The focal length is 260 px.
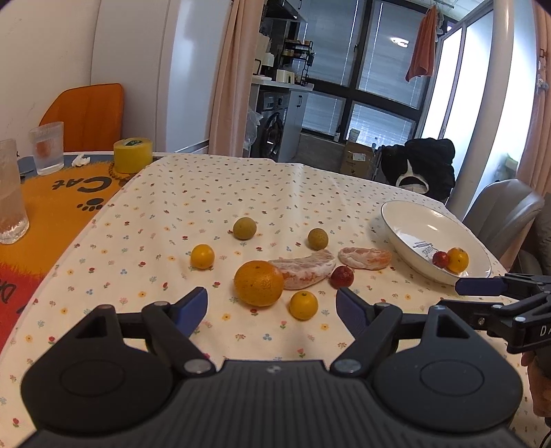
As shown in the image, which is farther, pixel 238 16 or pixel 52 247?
pixel 238 16

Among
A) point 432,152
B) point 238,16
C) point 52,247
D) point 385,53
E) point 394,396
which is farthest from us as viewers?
point 385,53

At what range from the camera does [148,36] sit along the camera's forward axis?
67.0cm

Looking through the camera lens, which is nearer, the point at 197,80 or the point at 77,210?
the point at 77,210

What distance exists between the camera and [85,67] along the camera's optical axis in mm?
761

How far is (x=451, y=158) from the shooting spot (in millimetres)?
1117

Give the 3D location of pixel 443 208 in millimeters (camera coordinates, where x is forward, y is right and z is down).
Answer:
(550, 435, -56)

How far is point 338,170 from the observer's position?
271.5 centimetres

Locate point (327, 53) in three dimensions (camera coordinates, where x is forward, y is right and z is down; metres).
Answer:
(2.316, 0.608, -1.962)

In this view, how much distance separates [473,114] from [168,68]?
157.5cm

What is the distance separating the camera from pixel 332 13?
204.9 cm

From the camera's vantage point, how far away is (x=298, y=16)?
178.6 cm

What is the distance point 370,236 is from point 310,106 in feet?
8.944

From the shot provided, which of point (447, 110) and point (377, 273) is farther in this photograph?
point (447, 110)

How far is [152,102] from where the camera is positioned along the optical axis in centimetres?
80.3

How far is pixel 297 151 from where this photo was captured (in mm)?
2851

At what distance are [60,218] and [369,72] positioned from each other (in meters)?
2.914

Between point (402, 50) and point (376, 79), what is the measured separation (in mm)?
488

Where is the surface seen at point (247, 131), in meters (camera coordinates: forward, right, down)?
(1.480, -0.158, -0.603)

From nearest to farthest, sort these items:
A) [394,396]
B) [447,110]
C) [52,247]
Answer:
[394,396], [52,247], [447,110]

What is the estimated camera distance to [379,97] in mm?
2318

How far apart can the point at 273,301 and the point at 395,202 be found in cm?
29.3

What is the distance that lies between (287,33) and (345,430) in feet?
10.283
